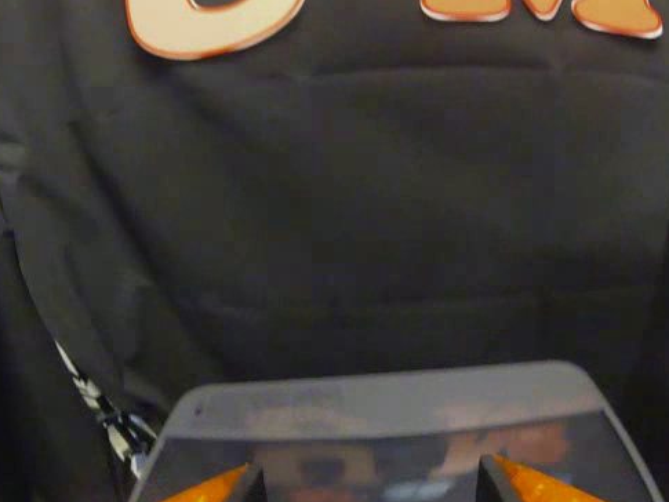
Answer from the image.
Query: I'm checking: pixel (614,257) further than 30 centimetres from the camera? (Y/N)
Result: Y.
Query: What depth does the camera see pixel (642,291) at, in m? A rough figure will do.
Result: It's roughly 0.64 metres from the lens.
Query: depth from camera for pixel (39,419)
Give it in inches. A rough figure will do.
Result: Estimated at 25 inches.
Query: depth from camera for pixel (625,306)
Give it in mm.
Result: Around 654 millimetres.
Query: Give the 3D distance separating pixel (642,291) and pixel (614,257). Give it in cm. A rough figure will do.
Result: They're about 10 centimetres apart.
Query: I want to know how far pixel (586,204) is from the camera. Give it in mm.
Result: Roughly 604 millimetres from the viewpoint.
